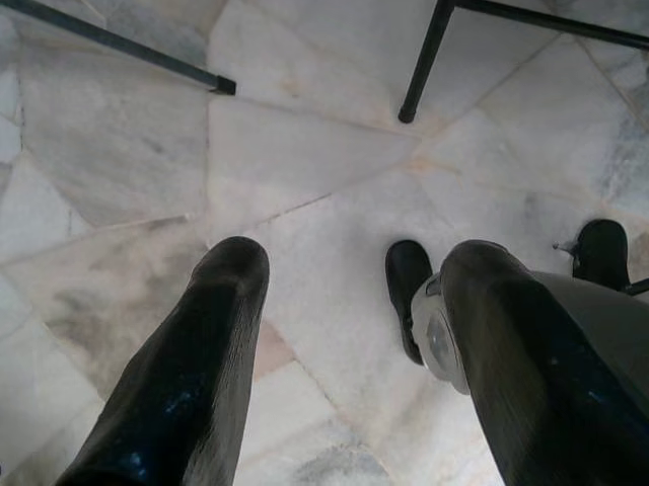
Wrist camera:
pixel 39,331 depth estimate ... 26.2 inches
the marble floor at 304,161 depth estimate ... 24.4 inches
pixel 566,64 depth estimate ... 23.2 inches
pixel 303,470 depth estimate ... 25.8 inches
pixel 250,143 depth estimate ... 24.4 inches
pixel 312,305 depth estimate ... 24.9 inches
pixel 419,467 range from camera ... 25.2 inches
